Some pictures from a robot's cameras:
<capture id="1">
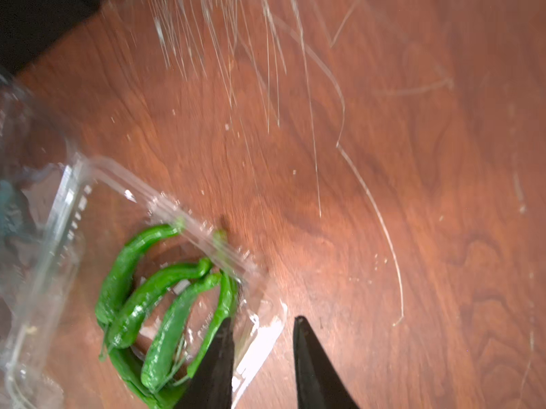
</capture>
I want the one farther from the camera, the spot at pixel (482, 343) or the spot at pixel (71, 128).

The spot at pixel (71, 128).

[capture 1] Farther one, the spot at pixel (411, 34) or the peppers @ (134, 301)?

The peppers @ (134, 301).

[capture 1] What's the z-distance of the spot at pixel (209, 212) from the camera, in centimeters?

Roughly 16.7 cm.

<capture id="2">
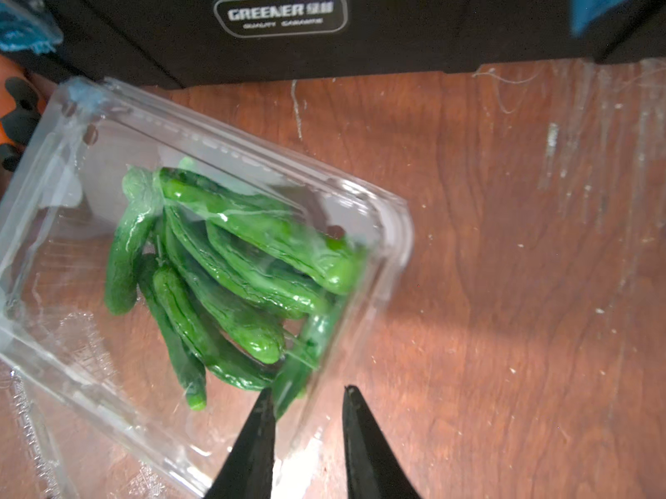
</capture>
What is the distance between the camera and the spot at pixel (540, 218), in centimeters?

Roughly 14.6 cm.

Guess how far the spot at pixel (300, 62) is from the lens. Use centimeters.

Roughly 15.6 cm.

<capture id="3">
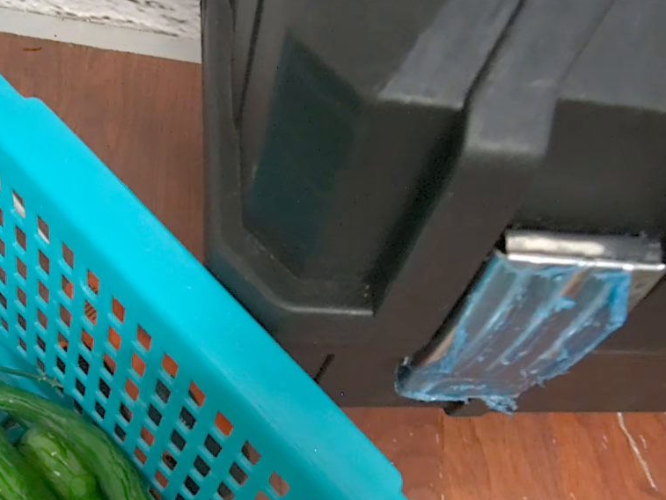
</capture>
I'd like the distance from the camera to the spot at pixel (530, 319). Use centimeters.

Roughly 15.4 cm.

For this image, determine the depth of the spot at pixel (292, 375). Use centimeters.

Roughly 14.4 cm.

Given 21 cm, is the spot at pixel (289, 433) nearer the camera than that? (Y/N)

Y.

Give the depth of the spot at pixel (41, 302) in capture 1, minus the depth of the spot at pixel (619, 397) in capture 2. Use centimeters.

7.7 cm.

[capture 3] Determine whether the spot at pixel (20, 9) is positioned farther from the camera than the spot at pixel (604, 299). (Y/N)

Y.

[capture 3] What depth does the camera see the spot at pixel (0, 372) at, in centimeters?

Roughly 21.8 cm.

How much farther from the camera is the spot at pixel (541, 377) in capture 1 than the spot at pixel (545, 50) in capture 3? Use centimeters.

2.1 cm.

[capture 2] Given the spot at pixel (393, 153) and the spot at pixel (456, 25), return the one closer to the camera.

The spot at pixel (456, 25).

